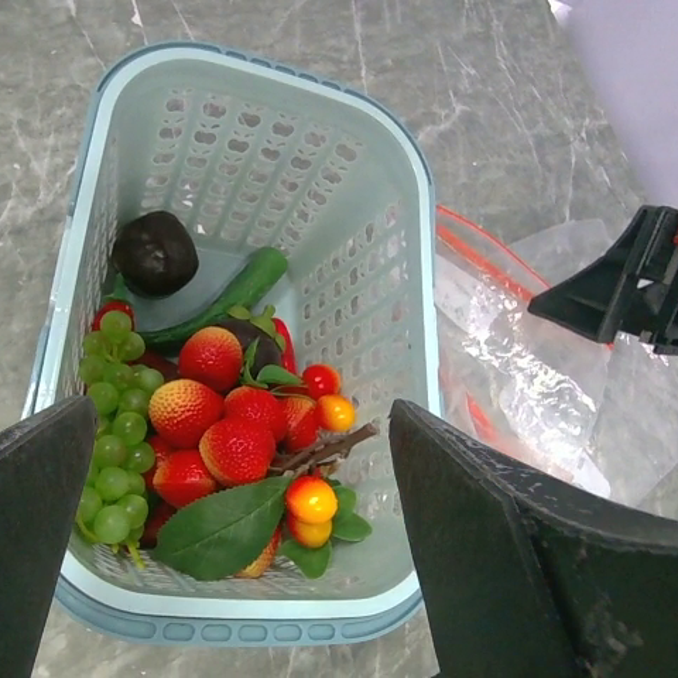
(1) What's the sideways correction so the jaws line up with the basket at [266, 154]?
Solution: 0.002 meters left
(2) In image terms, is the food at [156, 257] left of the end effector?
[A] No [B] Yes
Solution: [B]
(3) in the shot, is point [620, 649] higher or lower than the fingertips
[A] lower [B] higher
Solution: [A]
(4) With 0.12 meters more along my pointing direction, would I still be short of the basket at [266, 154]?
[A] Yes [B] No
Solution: [A]
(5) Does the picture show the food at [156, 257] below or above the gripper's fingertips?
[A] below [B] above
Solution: [B]
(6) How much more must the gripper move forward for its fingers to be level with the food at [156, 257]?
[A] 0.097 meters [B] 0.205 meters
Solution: [B]
